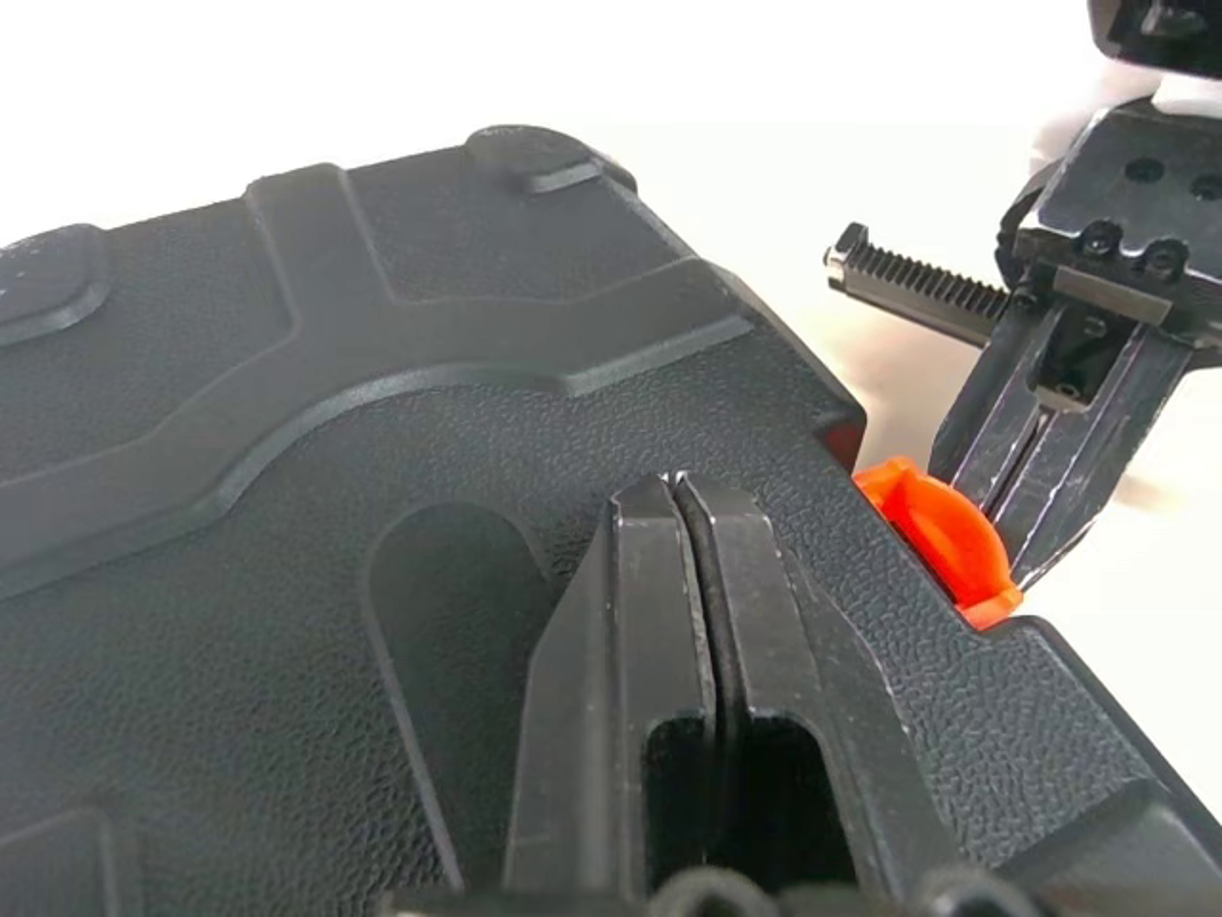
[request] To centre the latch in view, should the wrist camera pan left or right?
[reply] right
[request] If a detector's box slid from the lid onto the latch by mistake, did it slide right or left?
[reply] right
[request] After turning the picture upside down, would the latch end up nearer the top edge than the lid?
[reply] yes
